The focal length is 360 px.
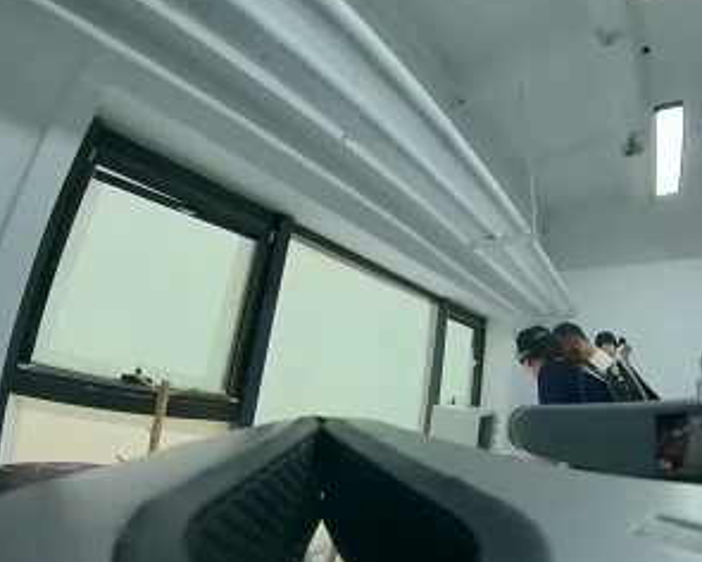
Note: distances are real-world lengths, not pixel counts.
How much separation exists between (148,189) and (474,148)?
237.2 centimetres

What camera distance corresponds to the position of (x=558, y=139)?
116.39 inches

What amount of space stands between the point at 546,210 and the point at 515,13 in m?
2.972

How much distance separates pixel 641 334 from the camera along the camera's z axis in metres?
3.364

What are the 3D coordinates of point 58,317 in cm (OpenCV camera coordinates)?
(-98.9, 15.0, 100.7)

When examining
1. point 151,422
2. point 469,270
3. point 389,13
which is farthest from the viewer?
point 469,270

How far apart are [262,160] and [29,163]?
77.8 cm

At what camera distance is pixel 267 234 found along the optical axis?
62.77 inches

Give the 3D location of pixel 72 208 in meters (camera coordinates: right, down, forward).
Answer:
(-0.920, -0.224, 0.975)

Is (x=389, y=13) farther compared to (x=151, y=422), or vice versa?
(x=389, y=13)

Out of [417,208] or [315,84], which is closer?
[315,84]

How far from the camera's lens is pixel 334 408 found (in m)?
1.983

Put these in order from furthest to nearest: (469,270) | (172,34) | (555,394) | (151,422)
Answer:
1. (469,270)
2. (555,394)
3. (151,422)
4. (172,34)

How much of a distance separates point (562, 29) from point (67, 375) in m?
3.189

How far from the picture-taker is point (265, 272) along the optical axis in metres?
1.578

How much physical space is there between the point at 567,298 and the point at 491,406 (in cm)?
133.0

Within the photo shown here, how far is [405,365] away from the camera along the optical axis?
2.564 meters

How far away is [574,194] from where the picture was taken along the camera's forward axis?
380.1 centimetres

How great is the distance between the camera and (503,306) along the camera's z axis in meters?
3.220

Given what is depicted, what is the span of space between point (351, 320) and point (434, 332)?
1.006 m

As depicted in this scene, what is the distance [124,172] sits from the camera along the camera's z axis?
110.9cm

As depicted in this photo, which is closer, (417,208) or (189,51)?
(189,51)

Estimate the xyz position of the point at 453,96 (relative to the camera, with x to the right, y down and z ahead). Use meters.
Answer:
(0.797, -1.379, 2.474)
